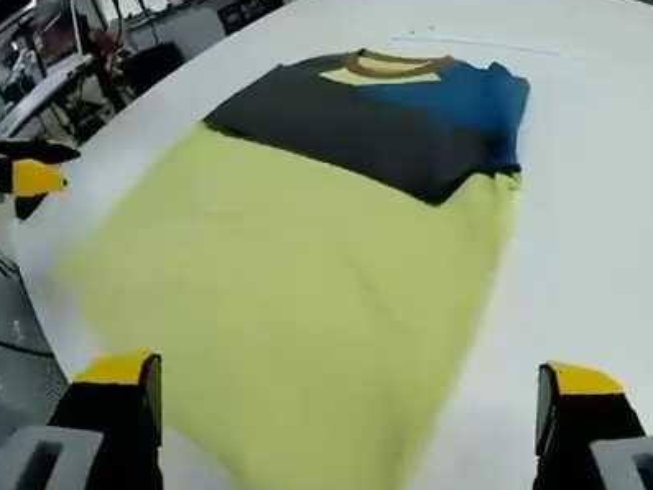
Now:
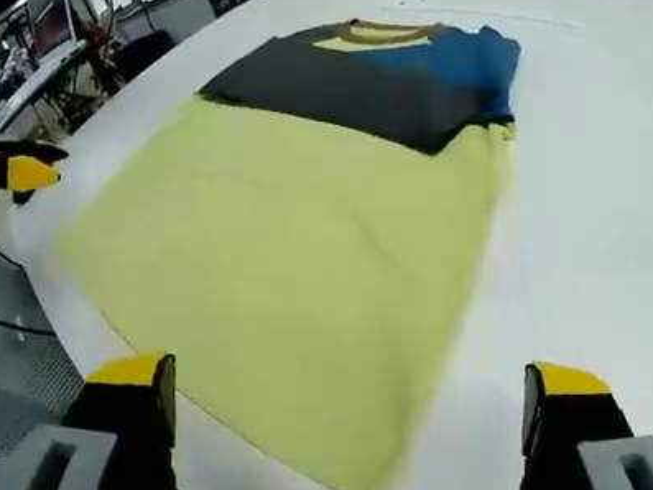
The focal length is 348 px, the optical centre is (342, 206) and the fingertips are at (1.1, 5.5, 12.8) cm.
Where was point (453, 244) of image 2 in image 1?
[453, 301]
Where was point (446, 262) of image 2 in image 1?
[445, 319]
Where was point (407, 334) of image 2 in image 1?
[403, 387]
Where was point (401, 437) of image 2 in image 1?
[392, 487]
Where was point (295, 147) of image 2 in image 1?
[298, 189]
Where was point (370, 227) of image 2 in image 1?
[371, 281]
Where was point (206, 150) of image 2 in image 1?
[210, 184]
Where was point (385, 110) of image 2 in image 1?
[390, 154]
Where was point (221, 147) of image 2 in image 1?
[224, 182]
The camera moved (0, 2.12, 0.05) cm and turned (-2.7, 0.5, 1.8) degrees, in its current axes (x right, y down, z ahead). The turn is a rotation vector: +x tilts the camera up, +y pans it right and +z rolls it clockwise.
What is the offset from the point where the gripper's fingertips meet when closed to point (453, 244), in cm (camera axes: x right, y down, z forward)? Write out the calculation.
Match in image 1: (453, 301)
Lens distortion: too large to triangulate
Estimated depth ≈ 18.1 cm
Right of the camera ≈ 6.0 cm
Down from the camera ≈ 2.1 cm
From the fingertips = (right, down, depth) − fingertips = (6.0, 2.1, 18.1) − (1.1, 5.5, 12.8) = (4.9, -3.4, 5.3) cm
Between the fingers? no
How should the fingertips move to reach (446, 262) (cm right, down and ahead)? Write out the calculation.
Match in image 1: (445, 319)
Lens distortion: too large to triangulate
Estimated depth ≈ 17.5 cm
Right of the camera ≈ 5.5 cm
Down from the camera ≈ 3.0 cm
From the fingertips = (right, down, depth) − fingertips = (5.5, 3.0, 17.5) − (1.1, 5.5, 12.8) = (4.4, -2.5, 4.7) cm
Between the fingers? no
